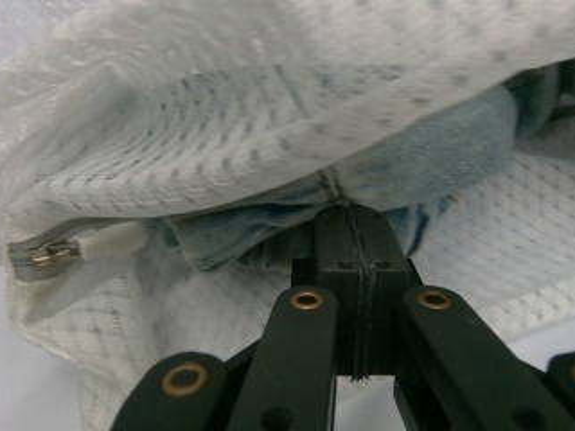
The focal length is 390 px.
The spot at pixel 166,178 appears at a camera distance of 8.7 cm.
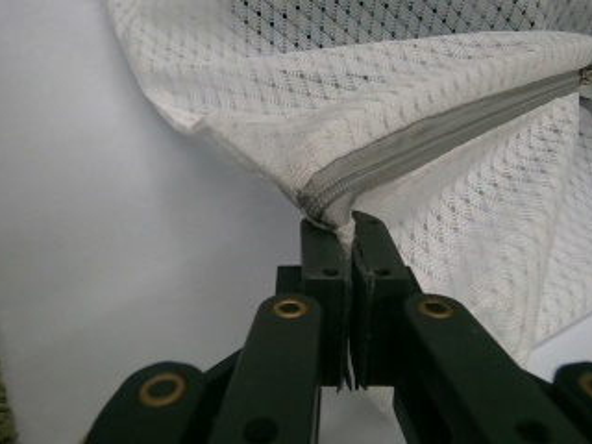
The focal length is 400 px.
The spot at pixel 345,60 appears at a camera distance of 16.0 cm.
